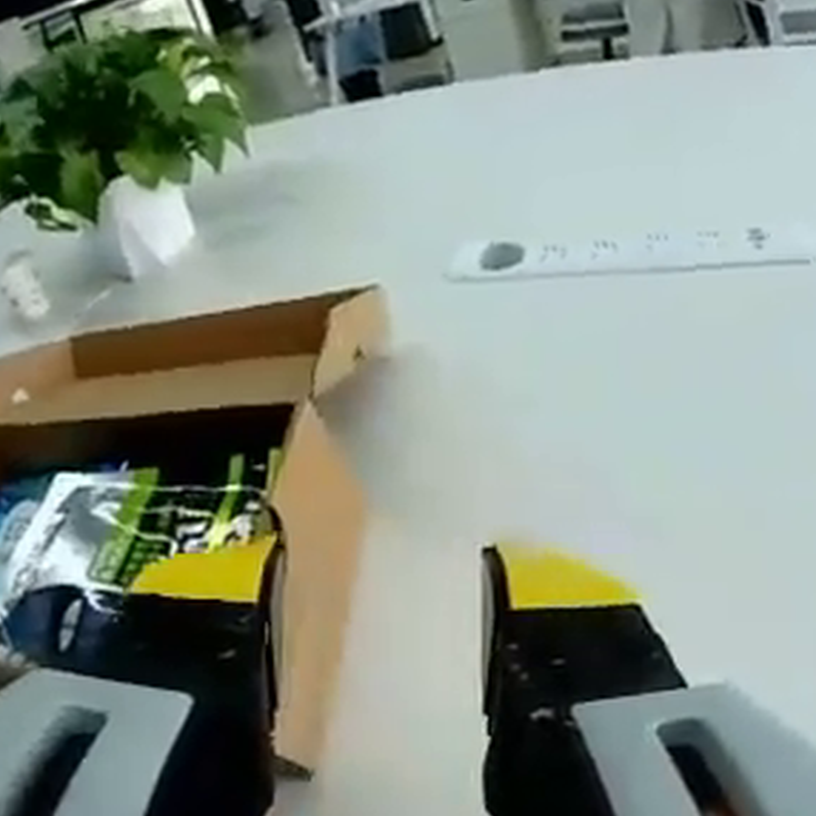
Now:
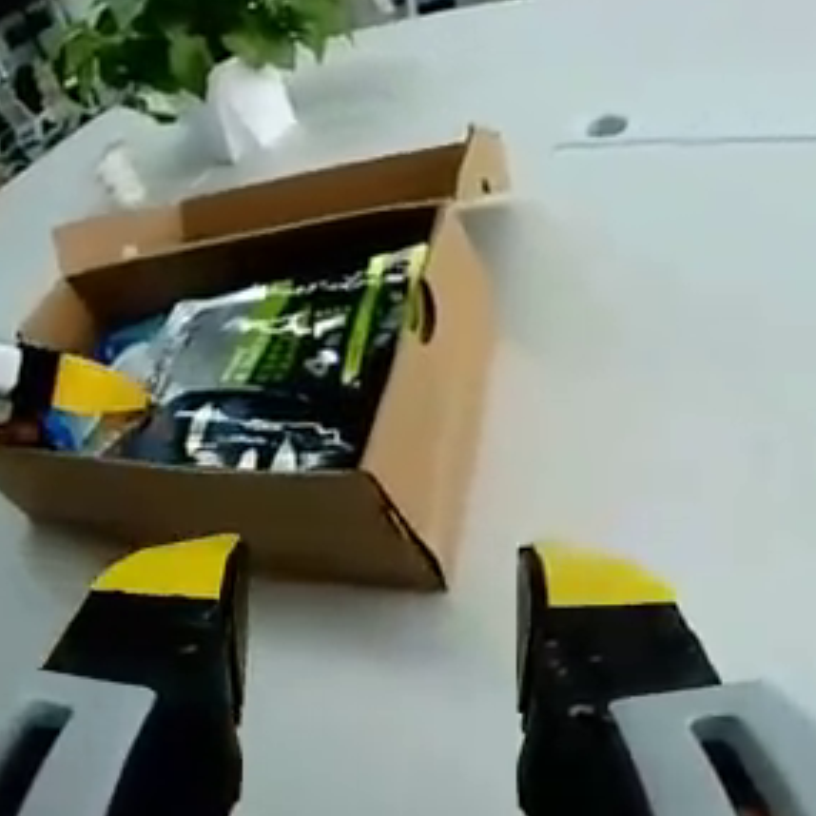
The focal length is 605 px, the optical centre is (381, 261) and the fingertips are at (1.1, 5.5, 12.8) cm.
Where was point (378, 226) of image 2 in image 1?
[237, 421]
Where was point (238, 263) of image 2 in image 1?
[115, 433]
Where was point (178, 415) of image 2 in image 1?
[51, 605]
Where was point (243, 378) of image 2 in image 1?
[109, 576]
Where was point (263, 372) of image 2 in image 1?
[127, 572]
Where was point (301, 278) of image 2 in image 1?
[166, 468]
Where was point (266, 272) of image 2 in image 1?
[138, 450]
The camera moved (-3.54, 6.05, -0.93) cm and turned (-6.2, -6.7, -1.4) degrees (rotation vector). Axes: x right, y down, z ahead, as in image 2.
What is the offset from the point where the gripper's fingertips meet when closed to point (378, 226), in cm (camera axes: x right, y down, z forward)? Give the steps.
Same point in image 1: (237, 421)
Lens distortion: small
With the camera's turn undone = (237, 421) rotated by (6.2, 6.7, 1.4) degrees = (309, 348)
Shift in y = 348 - 226 = 122 px
Pixels from centre = 348 - 261 = 87 px
Depth = (focal length · move down - pixels from centre · move ahead) / shift = (605 · 6.05 - 87 · (-0.93)) / 122 = (3660.25 - (-80.91)) / 122 = 3741.16 / 122 = 30.7 cm
Right of the camera = (x - centre x) · depth / focal length = (378 - 381) · 30.7 / 605 = -0.2 cm
Down from the camera = (y - centre y) · depth / focal length = (226 - 261) · 30.7 / 605 = -1.8 cm
Offset = (right, down, depth) - fingertips = (-0.2, -1.8, 30.7) - (1.1, 5.5, 12.8) = (-1.3, -7.3, 17.9) cm
Between the fingers? no
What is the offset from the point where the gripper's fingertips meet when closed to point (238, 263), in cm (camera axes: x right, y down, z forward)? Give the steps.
Same point in image 1: (115, 433)
Lens distortion: too large to triangulate
Depth ≈ 34.6 cm
Right of the camera = (x - centre x) · depth / focal length = (238 - 381) · 34.6 / 605 = -8.2 cm
Down from the camera = (y - centre y) · depth / focal length = (263 - 261) · 34.6 / 605 = 0.1 cm
Offset = (right, down, depth) - fingertips = (-8.2, 0.1, 34.6) - (1.1, 5.5, 12.8) = (-9.3, -5.4, 21.8) cm
Between the fingers? no
